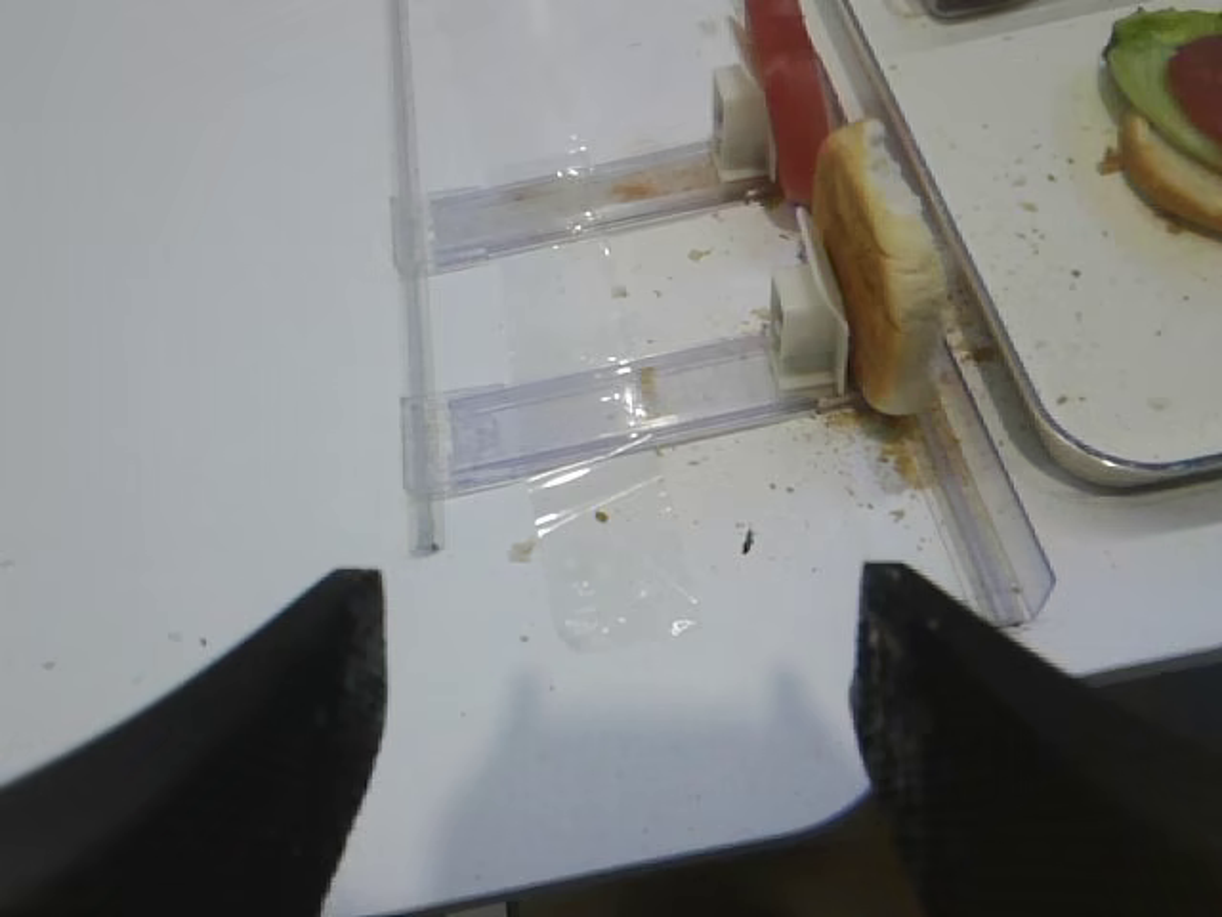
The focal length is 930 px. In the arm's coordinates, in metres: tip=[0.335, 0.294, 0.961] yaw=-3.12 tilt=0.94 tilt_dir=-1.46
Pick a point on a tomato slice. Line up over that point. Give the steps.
Tomato slice: pixel (804, 113)
Where the gripper would land: (679, 826)
Offset right in the image ≈ 0.055 m
Offset up in the image ≈ 0.212 m
Image right, in the arm's axes = (cos(yaw), sin(yaw)) = (cos(-3.12), sin(-3.12)) = (-1.000, -0.022)
Image up, in the arm's axes = (-sin(yaw), cos(yaw)) = (0.022, -1.000)
Move = offset right * image right + offset up * image up = 0.055 * (-1.000, -0.022) + 0.212 * (0.022, -1.000) = (-0.050, -0.213) m
Target = tip + move = (0.335, 0.294) + (-0.050, -0.213) = (0.285, 0.081) m
Length of the move = sqrt((-0.050)^2 + (-0.213)^2) = 0.219 m
Already lined up (within 0.02 m)? 0.219 >= 0.02, so no
